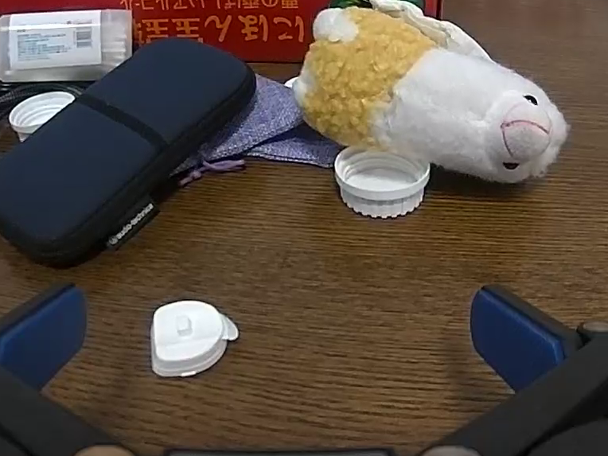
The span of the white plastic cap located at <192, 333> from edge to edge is 2.9 cm.
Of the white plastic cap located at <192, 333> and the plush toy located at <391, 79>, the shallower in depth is the white plastic cap.
